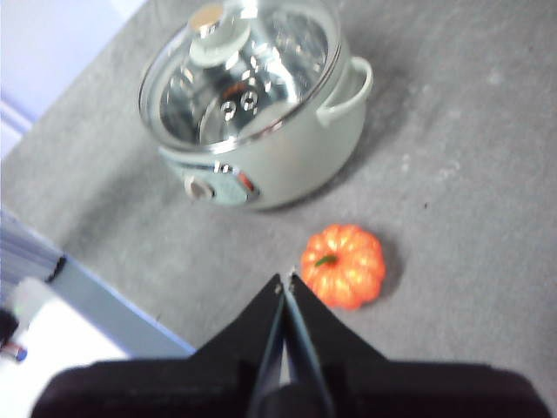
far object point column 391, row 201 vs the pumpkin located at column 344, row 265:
Point column 391, row 201
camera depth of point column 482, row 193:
0.400 m
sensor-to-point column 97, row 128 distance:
0.708 m
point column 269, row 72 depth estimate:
0.530 m
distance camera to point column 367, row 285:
0.352 m
